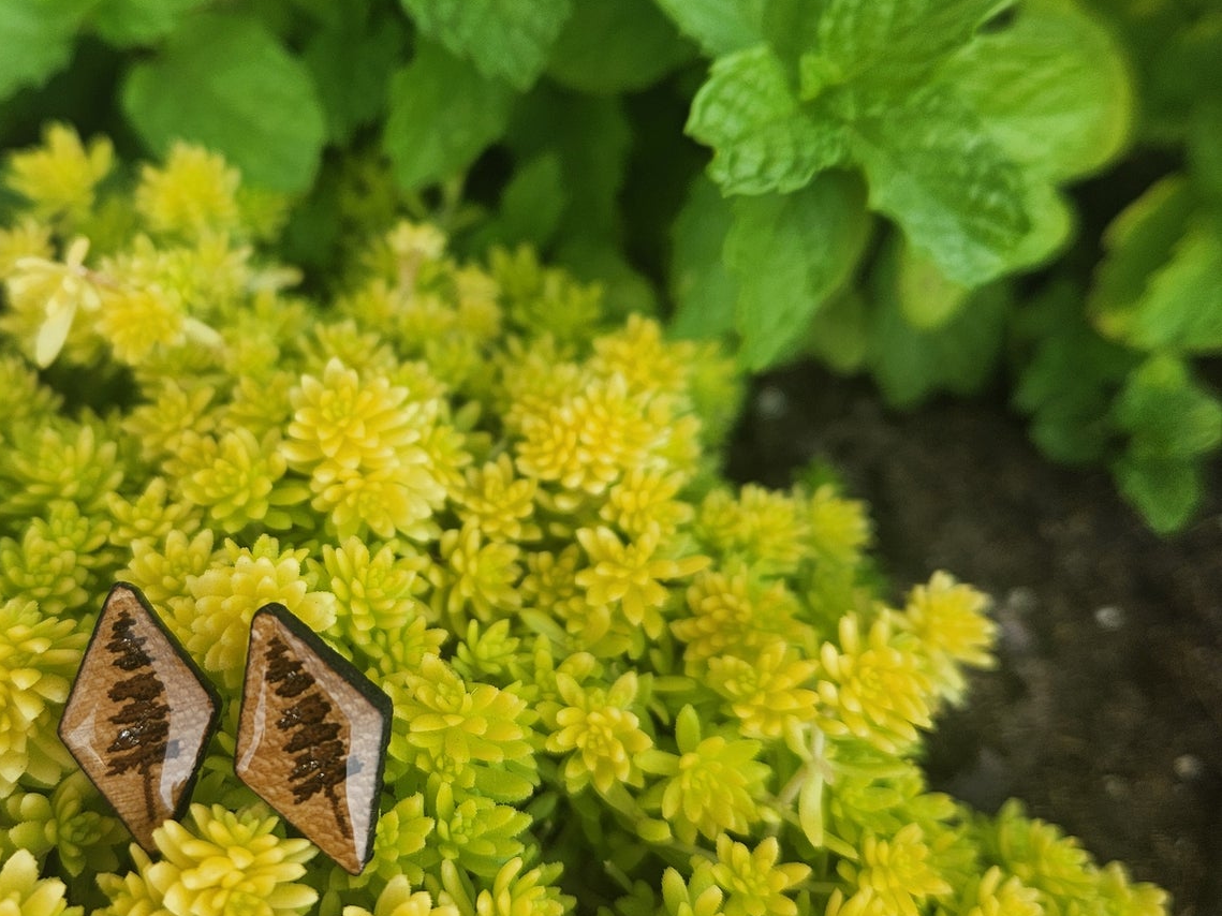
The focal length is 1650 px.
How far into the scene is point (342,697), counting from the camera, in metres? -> ~0.118 m.
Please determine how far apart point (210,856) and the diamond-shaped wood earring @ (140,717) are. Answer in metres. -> ~0.012 m.
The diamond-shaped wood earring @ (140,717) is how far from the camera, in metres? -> ~0.120 m.
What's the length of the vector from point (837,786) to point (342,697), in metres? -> ~0.045 m.
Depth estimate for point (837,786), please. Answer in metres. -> ~0.137 m.
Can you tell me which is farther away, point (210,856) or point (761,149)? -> Point (761,149).
